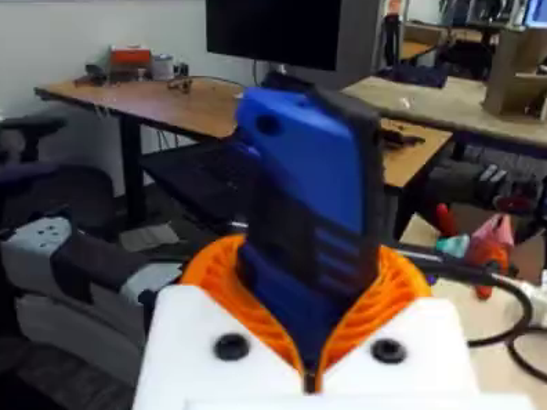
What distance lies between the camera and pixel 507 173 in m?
2.56

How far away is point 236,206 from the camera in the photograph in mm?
875

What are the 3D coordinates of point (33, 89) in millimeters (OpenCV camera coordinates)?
(-858, -417, 1861)

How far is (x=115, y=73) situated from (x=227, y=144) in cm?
104.6

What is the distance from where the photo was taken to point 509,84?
6.436 ft

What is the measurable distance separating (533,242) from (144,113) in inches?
47.09

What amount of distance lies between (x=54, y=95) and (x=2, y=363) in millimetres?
898

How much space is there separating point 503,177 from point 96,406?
2061 mm

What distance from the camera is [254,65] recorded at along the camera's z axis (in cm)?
269.8

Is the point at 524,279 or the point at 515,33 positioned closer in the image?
the point at 524,279

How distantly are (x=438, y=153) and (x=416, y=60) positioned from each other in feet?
7.43

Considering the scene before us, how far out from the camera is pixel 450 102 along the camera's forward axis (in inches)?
84.11

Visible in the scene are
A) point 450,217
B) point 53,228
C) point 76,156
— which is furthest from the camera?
point 76,156

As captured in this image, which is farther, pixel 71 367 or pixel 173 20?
pixel 173 20

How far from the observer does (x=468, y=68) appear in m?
3.66

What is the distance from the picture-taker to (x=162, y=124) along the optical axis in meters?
1.58

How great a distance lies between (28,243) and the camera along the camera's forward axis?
447 mm

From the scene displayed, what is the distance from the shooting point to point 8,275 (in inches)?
18.59

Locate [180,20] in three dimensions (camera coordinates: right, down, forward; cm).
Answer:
(-41.3, -82.7, 228.2)

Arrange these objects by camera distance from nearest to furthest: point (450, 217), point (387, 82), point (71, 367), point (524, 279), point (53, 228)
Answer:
point (53, 228), point (524, 279), point (450, 217), point (71, 367), point (387, 82)

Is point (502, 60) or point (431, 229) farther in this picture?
point (502, 60)

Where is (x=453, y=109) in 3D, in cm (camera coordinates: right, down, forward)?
(73.4, -38.8, 202.3)

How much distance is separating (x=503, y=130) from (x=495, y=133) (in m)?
0.04
